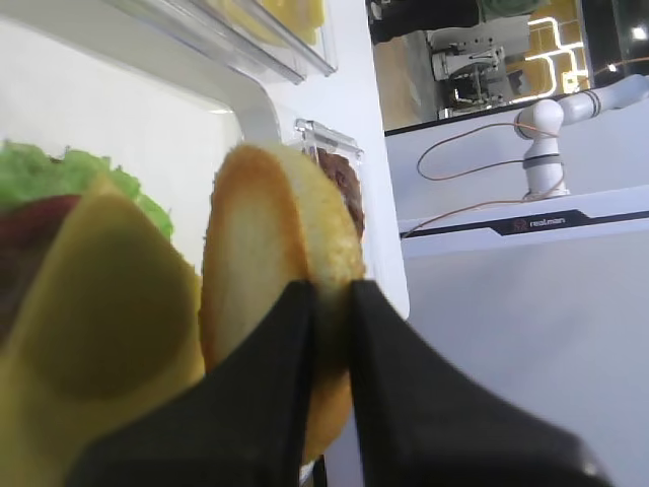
Measure the spot at pixel column 341, row 14 to the cheese at column 92, row 305, straight line. Give it in metres.
approx. 0.570 m
How much farther than the spot at pixel column 225, row 393 is the cheese at column 92, row 305 from the camera? Give it in metres.
approx. 0.070 m
Which is the more distant of the spot at pixel column 597, row 160 and the spot at pixel column 341, row 14?
the spot at pixel column 597, row 160
Would the spot at pixel column 15, row 238 be farther from the viewpoint than the spot at pixel column 337, row 350?
yes
From where this photo was taken, how far away is the spot at pixel column 606, row 367? Give it in metres.
approx. 1.472 m
Need depth of the spot at pixel column 502, row 322 from the camera. Give it in metres.
approx. 1.581 m
